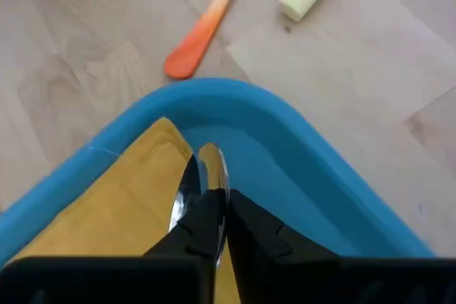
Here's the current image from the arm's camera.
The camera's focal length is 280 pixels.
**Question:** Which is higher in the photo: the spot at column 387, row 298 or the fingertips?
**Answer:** The fingertips.

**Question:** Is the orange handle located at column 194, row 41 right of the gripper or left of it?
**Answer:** Left.

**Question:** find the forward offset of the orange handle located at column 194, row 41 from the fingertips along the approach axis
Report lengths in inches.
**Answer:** 4.0 in.

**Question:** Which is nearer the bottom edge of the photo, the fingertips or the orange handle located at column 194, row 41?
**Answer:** The fingertips.

